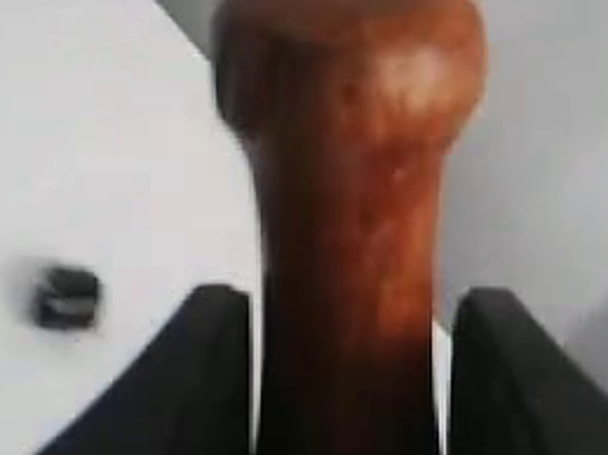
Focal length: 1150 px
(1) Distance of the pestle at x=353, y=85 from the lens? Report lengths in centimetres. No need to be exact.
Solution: Around 10 cm.
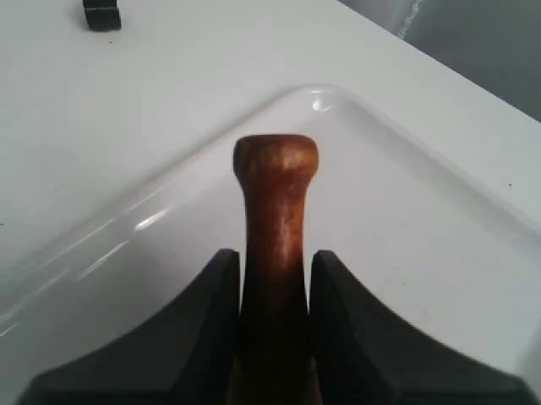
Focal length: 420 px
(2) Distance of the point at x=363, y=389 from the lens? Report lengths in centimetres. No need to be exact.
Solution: Around 6 cm.
